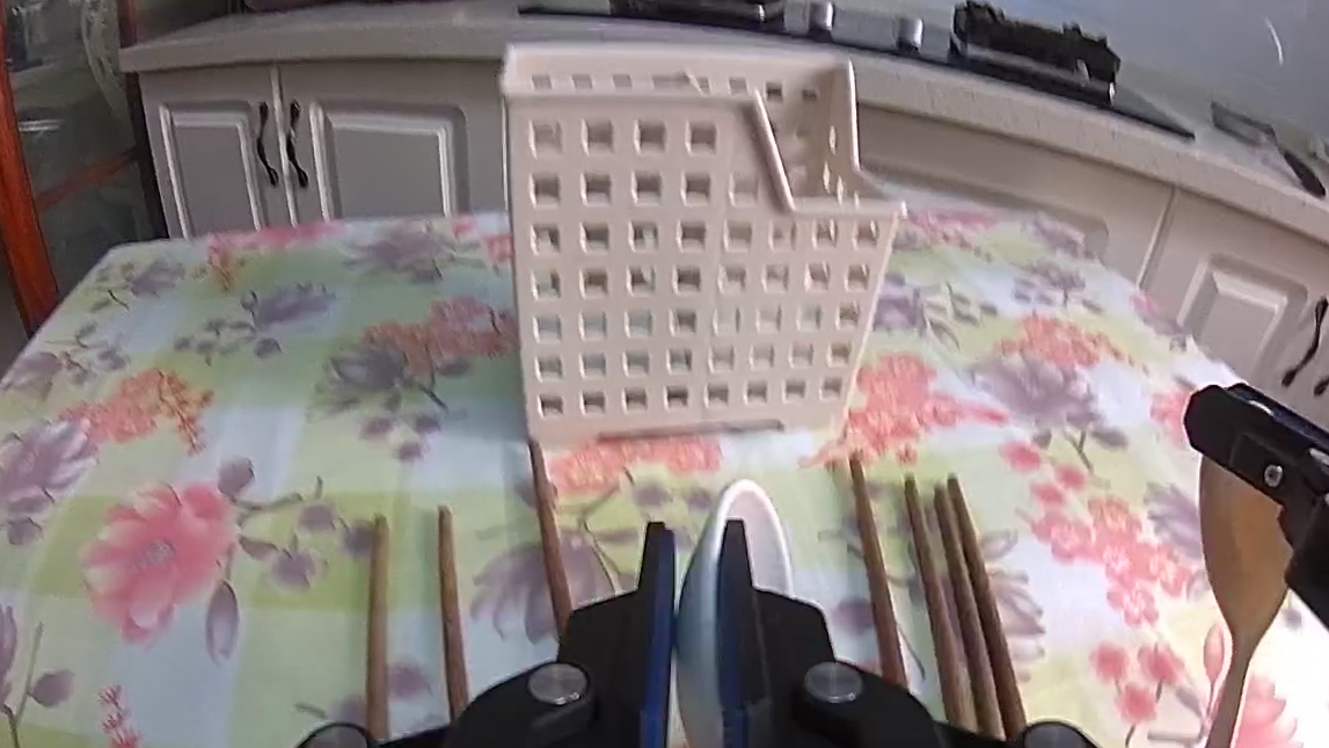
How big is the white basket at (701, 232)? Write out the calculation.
True size ≈ 16.4 cm
Edges: (696, 46), (719, 426)
Apparent size = sqrt((719 - 696)^2 + (426 - 46)^2) = 381 px
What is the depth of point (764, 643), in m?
0.08
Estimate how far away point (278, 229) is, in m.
0.45
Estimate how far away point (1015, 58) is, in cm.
78.0
